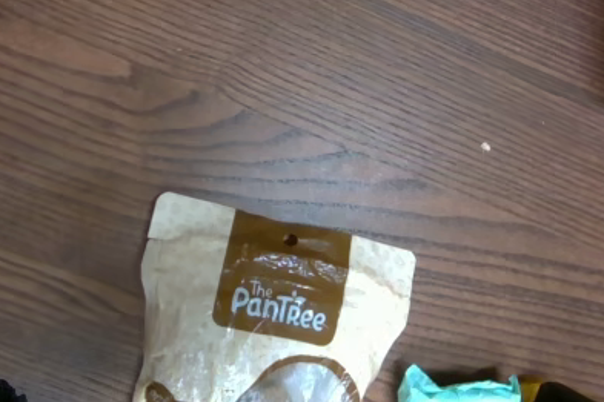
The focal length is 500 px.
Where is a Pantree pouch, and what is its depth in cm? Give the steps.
Pixel: (278, 296)
Opposite edges: (145, 353), (363, 394)
Apparent size = sqrt((363 - 145)**2 + (394 - 353)**2) = 222 px
True size ~ 12.7 cm
Distance from the camera = focal length * true size / apparent size = 500 * 12.7 / 222 = 28.6 cm
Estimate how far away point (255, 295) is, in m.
0.27
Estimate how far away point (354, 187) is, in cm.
30.1
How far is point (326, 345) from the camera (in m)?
0.28
